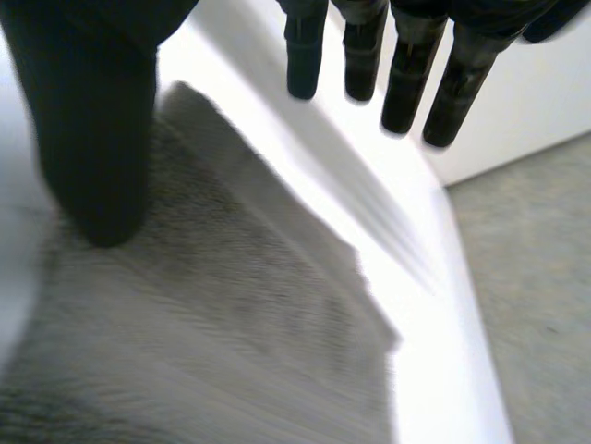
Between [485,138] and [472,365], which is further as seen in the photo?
[485,138]

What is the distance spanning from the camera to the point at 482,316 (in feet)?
2.15

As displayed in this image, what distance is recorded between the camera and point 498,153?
0.76 metres

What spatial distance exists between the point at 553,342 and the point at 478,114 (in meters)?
0.42

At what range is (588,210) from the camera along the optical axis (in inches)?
25.16

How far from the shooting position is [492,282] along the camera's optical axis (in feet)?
2.23

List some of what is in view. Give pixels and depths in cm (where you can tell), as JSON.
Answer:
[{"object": "grey floor", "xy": [536, 277], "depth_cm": 63.6}, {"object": "towel", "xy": [230, 342]}]

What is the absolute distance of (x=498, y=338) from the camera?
0.62 m

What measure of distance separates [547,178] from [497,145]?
0.11 metres

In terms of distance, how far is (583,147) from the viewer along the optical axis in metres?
0.70

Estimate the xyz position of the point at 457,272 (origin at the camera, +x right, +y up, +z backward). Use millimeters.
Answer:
(296, -96, -649)

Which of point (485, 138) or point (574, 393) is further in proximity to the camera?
point (485, 138)

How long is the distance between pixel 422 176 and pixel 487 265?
0.21 meters

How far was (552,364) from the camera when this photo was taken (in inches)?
22.00

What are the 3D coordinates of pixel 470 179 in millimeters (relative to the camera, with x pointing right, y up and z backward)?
(404, 89, -822)

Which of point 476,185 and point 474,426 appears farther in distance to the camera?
point 476,185

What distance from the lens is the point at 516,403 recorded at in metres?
0.56

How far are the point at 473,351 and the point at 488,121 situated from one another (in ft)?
1.42
